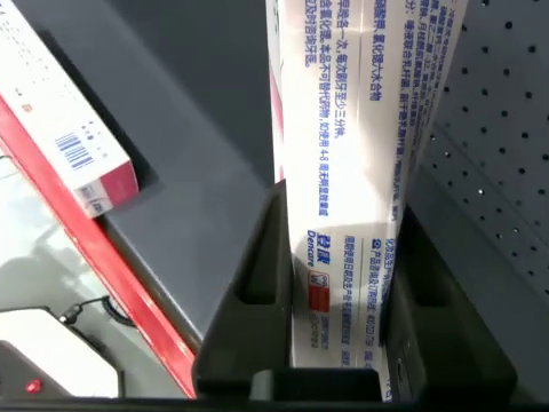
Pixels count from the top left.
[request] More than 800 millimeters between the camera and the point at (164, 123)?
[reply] No
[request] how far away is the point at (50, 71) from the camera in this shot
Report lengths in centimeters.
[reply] 30.3 centimeters
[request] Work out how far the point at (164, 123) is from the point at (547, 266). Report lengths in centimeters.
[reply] 40.2 centimeters
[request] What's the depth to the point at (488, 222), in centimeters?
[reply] 38.0 centimeters
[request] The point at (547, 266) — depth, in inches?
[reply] 14.1 inches
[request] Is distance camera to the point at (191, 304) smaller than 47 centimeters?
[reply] Yes
